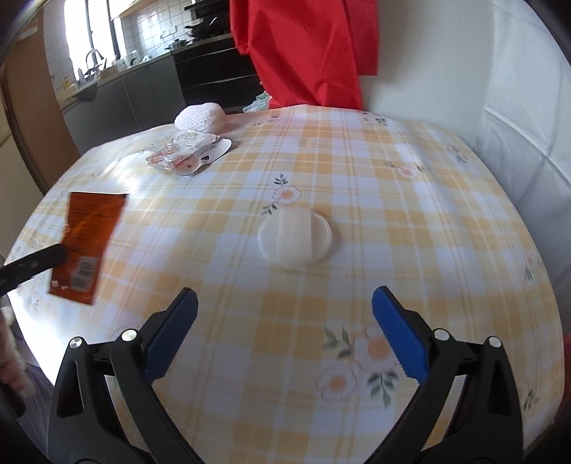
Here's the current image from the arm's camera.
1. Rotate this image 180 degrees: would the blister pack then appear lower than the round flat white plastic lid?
Yes
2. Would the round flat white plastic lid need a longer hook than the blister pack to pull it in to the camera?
No
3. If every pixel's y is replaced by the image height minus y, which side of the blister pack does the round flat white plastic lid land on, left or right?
Right
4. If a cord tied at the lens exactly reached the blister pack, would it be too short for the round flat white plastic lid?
No
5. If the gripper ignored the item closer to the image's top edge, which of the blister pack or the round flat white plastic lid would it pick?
The round flat white plastic lid
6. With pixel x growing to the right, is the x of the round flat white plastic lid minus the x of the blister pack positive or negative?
Positive
